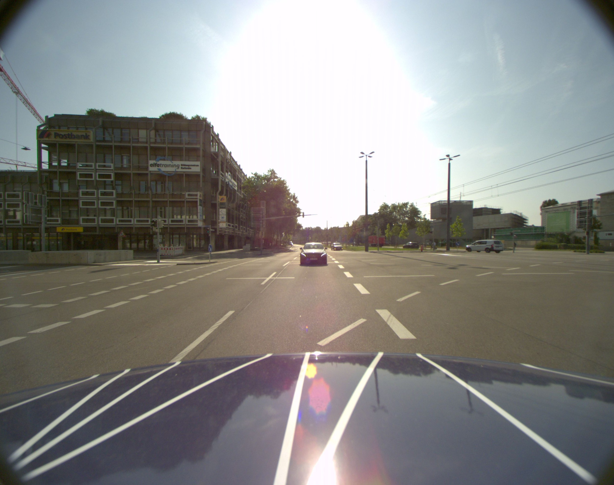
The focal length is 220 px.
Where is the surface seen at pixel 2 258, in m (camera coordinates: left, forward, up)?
(23.16, 16.33, -0.99)

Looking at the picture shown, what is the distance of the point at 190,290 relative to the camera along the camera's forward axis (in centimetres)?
777

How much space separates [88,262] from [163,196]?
22177 mm

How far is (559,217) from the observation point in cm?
4608

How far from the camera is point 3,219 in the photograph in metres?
33.4

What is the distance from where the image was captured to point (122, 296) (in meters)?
7.00

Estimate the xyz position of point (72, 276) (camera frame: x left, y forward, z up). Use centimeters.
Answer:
(1208, 1107, -160)

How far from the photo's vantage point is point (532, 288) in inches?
283

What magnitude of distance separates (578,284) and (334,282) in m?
8.66

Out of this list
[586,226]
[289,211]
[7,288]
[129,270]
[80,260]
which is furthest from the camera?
[289,211]

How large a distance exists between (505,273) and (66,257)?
25717 millimetres

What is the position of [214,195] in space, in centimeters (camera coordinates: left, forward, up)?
(1493, 3451, 789)

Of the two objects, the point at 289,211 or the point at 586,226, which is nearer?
the point at 586,226

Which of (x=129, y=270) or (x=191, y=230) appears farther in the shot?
(x=191, y=230)

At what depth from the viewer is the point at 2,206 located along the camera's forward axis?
34324 mm

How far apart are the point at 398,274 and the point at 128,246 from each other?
171 ft

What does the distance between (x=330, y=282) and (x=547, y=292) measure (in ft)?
22.4

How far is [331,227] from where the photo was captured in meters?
67.3

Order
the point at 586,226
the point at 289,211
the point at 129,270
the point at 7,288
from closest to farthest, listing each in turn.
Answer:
the point at 7,288 < the point at 129,270 < the point at 586,226 < the point at 289,211

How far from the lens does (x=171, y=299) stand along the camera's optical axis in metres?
6.58

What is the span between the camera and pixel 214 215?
1457 inches

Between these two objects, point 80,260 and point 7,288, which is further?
point 80,260

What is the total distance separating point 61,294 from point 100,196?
3429cm
